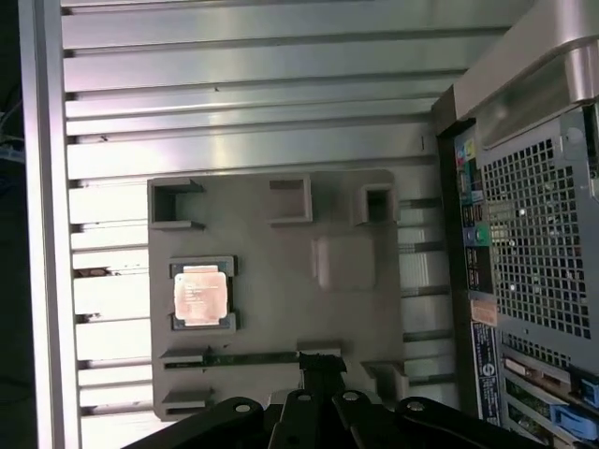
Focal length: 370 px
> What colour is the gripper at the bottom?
black
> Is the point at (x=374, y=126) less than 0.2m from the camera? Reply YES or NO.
NO
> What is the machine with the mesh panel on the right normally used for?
computing
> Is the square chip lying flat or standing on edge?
lying flat
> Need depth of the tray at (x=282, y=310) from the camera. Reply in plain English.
I'd say 0.321m.
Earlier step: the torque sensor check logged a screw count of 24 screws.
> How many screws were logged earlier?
24 screws
